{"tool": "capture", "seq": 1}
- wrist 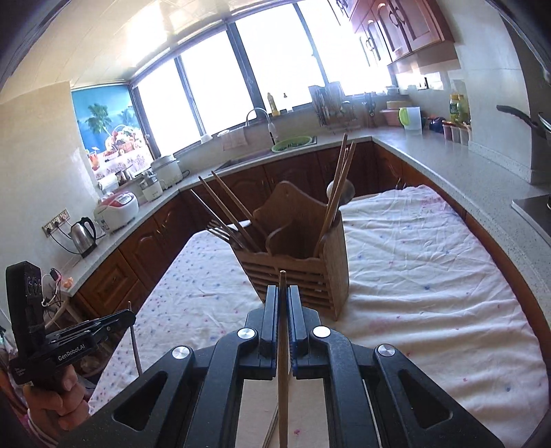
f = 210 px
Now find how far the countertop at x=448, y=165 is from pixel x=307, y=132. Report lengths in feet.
Around 4.4 feet

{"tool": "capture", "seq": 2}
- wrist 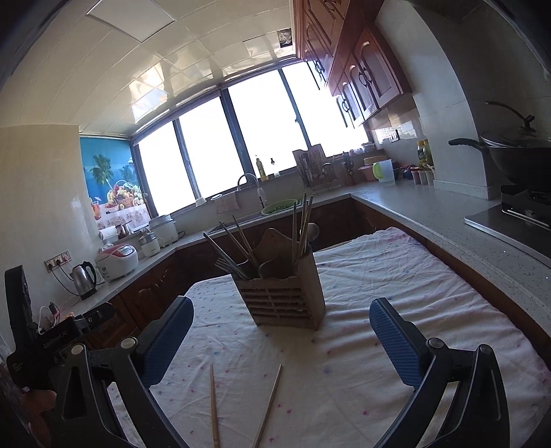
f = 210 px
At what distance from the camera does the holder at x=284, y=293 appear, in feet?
Around 1.2 feet

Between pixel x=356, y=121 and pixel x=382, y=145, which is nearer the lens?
Pixel x=356, y=121

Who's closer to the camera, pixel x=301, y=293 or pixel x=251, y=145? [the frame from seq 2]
Pixel x=301, y=293

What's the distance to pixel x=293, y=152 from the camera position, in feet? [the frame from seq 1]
Around 4.0 feet

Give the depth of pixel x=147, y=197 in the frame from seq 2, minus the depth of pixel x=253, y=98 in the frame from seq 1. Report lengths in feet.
1.8 feet

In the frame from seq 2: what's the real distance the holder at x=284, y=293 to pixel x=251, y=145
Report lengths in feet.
Around 6.5 feet

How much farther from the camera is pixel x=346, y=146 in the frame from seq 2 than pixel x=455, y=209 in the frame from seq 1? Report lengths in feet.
5.0 feet

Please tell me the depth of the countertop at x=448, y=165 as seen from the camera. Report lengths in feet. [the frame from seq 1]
Around 1.5 feet

